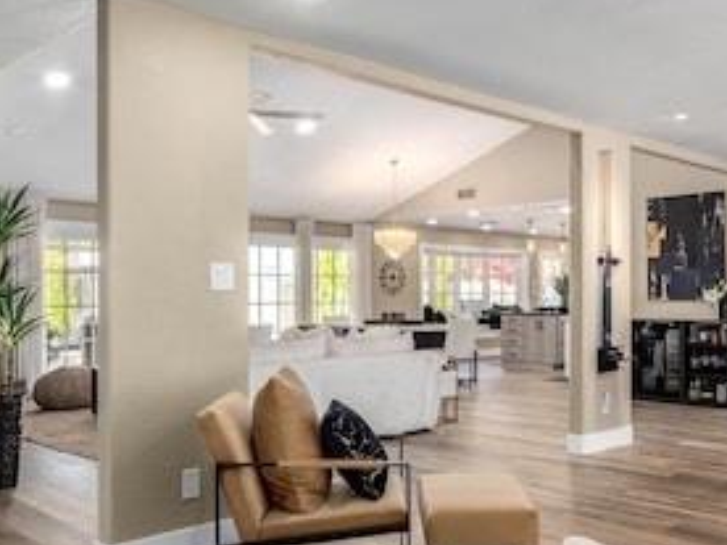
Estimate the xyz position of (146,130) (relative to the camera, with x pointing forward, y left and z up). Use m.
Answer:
(3.62, 0.98, 0.64)

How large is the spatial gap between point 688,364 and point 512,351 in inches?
178

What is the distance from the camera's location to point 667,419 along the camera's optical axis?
772 centimetres

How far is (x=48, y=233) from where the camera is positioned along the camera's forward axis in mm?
9817

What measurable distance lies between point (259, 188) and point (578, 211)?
18.6ft

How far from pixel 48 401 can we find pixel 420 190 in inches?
253

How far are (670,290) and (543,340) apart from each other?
369cm

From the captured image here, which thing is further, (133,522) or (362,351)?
(362,351)

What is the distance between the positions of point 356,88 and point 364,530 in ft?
20.7

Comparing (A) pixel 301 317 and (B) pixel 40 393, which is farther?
(A) pixel 301 317

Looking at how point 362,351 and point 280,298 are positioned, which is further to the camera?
point 280,298

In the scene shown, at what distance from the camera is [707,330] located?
8584 mm

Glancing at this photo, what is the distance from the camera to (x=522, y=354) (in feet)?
42.5

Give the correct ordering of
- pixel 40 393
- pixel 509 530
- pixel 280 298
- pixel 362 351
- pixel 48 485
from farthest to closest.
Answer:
pixel 280 298 > pixel 40 393 > pixel 362 351 > pixel 48 485 > pixel 509 530

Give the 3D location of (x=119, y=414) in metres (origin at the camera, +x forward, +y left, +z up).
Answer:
(3.49, 1.06, -0.62)

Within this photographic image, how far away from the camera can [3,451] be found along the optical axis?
198 inches

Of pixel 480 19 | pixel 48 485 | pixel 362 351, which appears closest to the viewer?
pixel 480 19

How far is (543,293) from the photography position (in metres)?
16.0

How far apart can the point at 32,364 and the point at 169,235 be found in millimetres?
6689

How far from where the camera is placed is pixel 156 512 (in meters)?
3.61

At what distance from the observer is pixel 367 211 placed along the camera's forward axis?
12636 mm

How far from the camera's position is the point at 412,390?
22.2ft

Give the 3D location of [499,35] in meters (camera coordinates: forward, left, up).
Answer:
(4.12, -0.70, 1.23)
